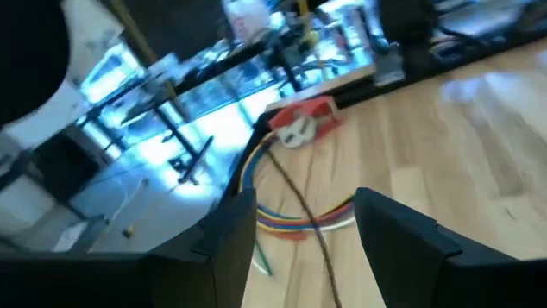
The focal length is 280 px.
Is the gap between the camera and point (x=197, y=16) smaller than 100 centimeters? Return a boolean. False
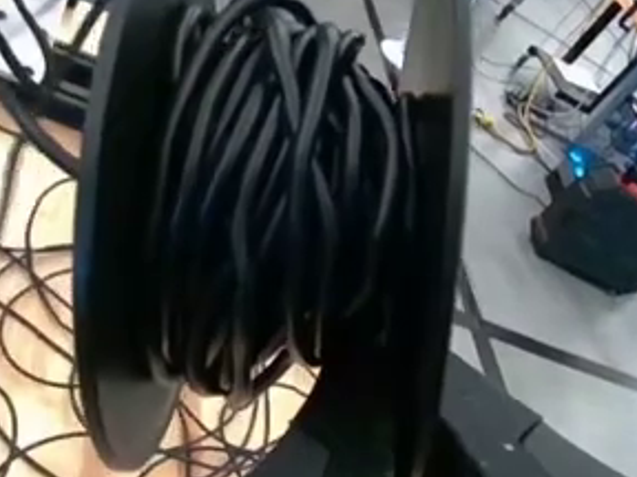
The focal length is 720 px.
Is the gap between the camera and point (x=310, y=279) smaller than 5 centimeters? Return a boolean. False
